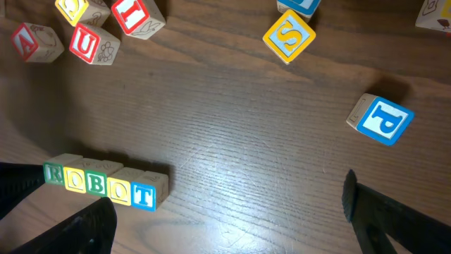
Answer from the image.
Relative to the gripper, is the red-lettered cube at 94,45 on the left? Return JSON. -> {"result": true}
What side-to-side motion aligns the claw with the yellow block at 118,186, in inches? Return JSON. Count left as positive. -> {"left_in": 4.6}
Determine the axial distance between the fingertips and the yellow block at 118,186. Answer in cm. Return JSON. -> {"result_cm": 12.6}
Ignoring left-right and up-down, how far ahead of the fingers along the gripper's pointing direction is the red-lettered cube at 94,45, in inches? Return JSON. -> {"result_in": 6.1}
